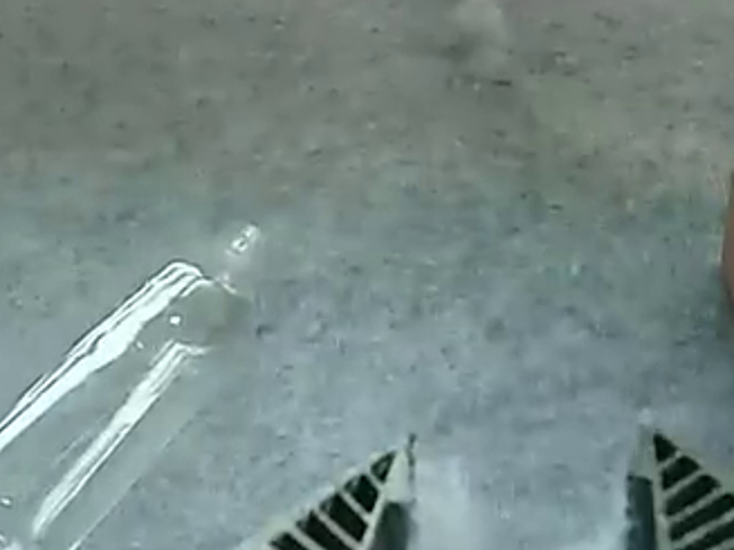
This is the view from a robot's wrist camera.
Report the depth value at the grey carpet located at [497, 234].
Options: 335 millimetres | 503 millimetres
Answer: 335 millimetres
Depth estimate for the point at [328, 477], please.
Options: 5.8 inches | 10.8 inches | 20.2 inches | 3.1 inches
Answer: 10.8 inches
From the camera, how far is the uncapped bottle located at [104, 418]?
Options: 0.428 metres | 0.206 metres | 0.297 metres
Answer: 0.297 metres
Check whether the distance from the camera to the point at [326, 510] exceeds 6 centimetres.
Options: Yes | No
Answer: Yes
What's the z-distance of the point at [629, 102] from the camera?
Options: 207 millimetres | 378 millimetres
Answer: 378 millimetres
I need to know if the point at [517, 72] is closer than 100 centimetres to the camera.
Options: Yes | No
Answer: Yes
